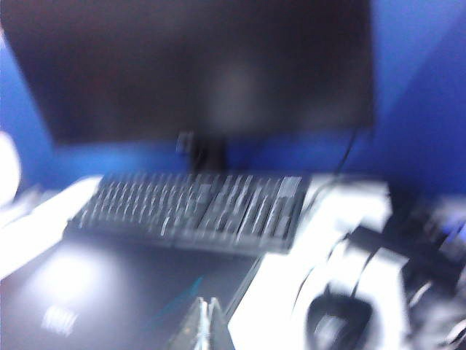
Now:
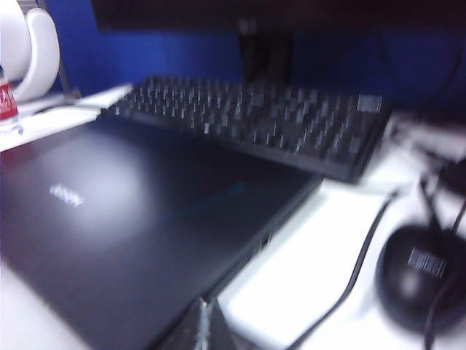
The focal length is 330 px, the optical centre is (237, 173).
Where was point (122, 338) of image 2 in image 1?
out of view
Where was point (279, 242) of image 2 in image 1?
[234, 328]
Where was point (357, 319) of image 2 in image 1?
out of view
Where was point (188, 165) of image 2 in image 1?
[153, 273]
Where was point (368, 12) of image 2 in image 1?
[271, 123]
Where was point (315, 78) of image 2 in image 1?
[247, 160]
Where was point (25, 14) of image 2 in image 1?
out of view
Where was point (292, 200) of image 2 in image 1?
[239, 291]
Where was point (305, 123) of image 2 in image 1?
[243, 211]
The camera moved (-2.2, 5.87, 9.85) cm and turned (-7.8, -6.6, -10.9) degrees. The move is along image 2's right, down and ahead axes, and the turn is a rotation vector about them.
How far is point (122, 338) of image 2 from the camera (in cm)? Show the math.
In image 1: out of view, so can't triangulate
Depth by eye ≈ 18.0 cm
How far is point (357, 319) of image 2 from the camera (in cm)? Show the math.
In image 1: out of view, so can't triangulate
Depth by eye ≈ 21.1 cm
